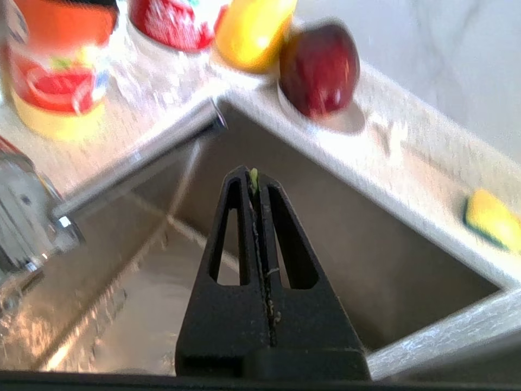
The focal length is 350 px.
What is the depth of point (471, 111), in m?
0.40
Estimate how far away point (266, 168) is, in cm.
40.7
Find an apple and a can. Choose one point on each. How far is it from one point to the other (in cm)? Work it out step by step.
Apple: at (318, 68), depth ≈ 33.9 cm
Can: at (55, 70), depth ≈ 20.3 cm
Gap across the image ≈ 19.9 cm
Depth gap = 33.9 - 20.3 = 13.6 cm
Straight-line distance = √(gap across the image² + depth gap²) = √(19.9² + 13.6²) = 24.1 cm
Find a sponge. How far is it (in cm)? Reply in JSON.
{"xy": [505, 228], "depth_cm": 36.0}
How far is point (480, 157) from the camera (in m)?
0.41
